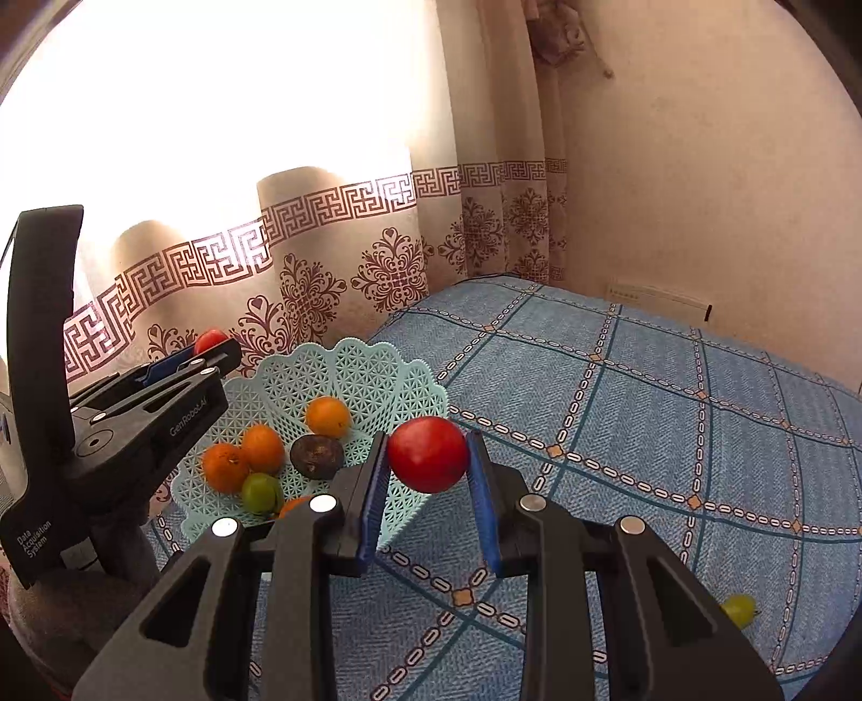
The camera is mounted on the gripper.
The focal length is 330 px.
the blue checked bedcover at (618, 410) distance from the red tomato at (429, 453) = 224 mm
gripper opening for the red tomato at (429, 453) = 28 mm
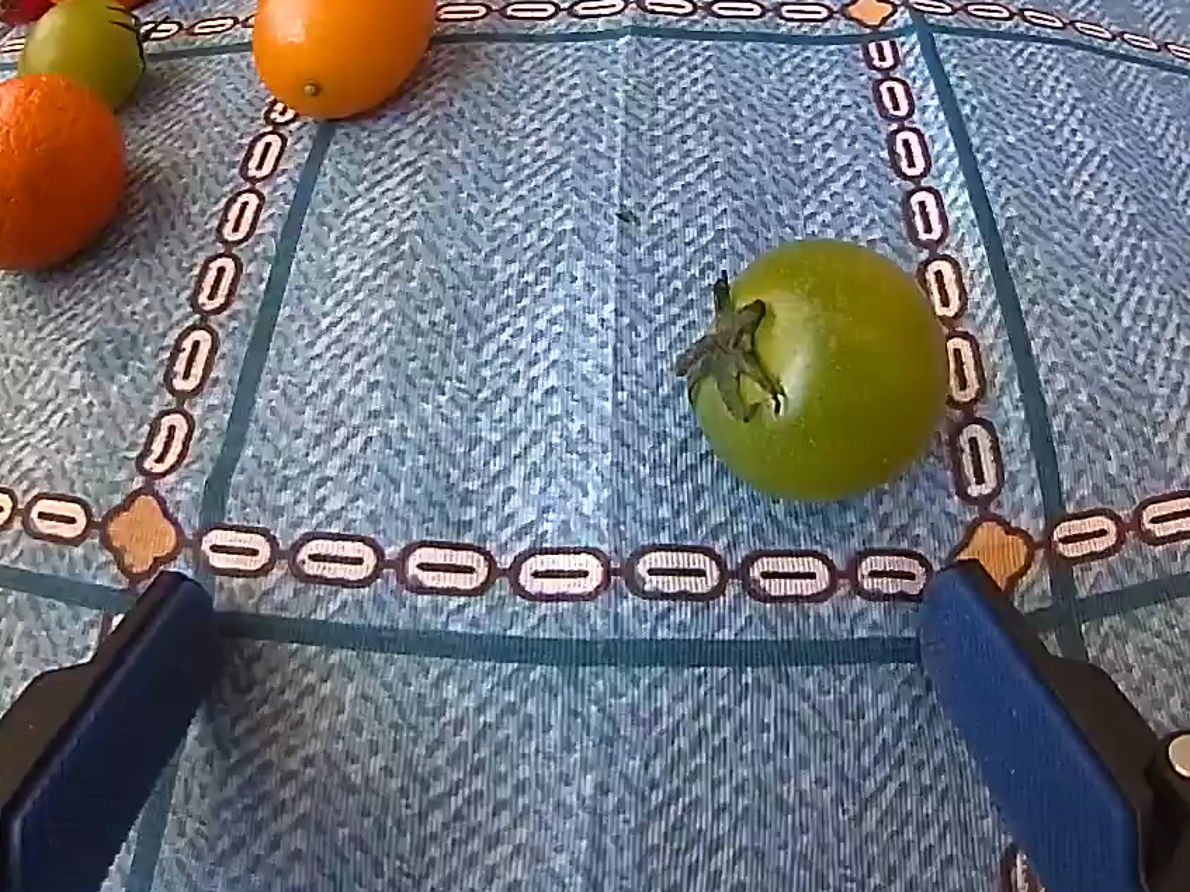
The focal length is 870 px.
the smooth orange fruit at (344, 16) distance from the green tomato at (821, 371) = 109 mm
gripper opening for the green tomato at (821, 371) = 33 mm
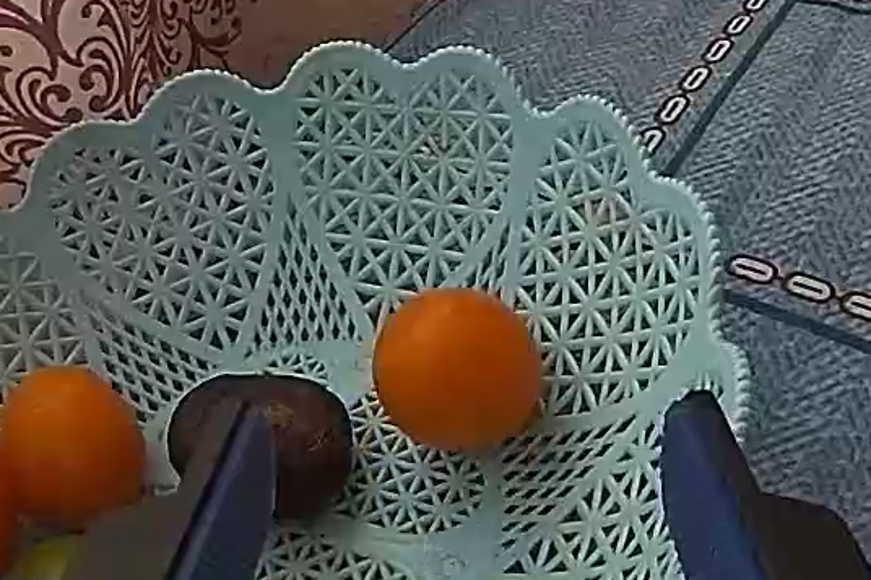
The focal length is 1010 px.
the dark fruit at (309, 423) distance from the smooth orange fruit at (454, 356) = 39 mm
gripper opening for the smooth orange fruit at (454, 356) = 35 mm
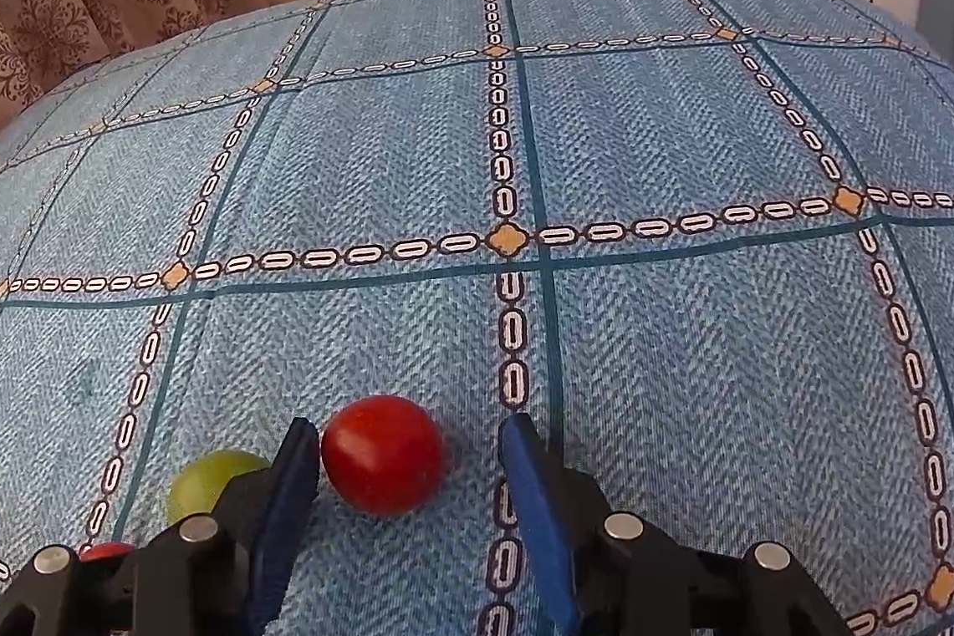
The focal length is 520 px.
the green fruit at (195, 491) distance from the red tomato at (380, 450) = 48 mm
